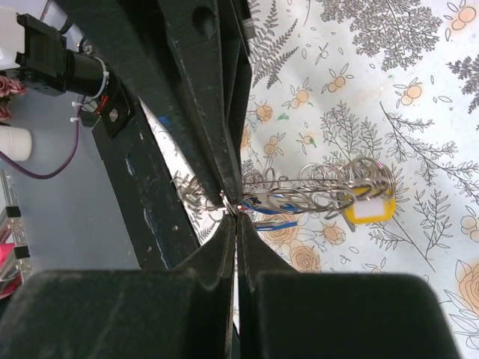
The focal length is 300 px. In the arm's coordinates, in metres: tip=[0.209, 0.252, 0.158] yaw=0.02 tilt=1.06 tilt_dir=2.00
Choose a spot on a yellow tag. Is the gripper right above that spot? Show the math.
Yellow tag: at (378, 209)
Where the gripper would land: (330, 211)
Error right in the image ≈ 0.040 m
Error up in the image ≈ 0.002 m
Image right, in the arm's axes = (cos(yaw), sin(yaw)) = (cos(0.02), sin(0.02)) = (1.000, 0.020)
Image up, in the arm's axes = (-sin(yaw), cos(yaw)) = (-0.020, 1.000)
Move = error right · image right + error up · image up = 0.040 · (1.000, 0.020) + 0.002 · (-0.020, 1.000) = (0.040, 0.003) m
Goal = tip + move = (0.209, 0.252) + (0.040, 0.003) = (0.249, 0.255) m
Distance to move = √(0.040² + 0.003²) = 0.040 m
Lined up (within 0.02 m)? 0.040 ≥ 0.02, so no
